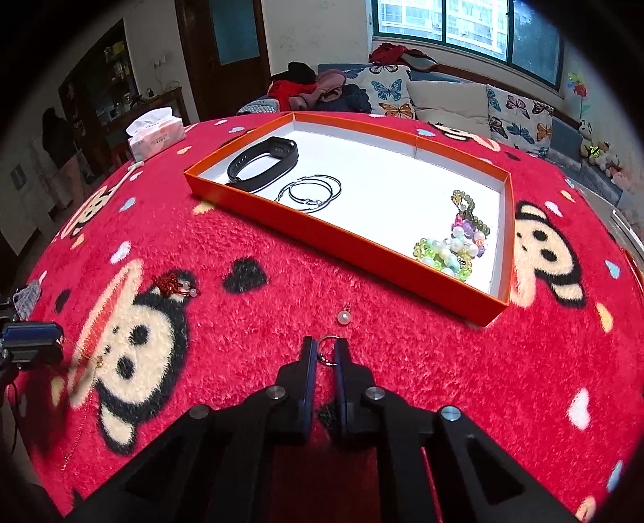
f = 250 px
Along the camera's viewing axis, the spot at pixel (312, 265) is 17.0 cm out.
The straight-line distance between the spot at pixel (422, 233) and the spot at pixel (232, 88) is 252.0 cm.
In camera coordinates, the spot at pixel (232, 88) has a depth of 171.9 cm.
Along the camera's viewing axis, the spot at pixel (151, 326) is 14.1 cm out.
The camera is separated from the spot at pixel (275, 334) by 14.0 cm.
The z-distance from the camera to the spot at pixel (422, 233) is 18.1 cm.
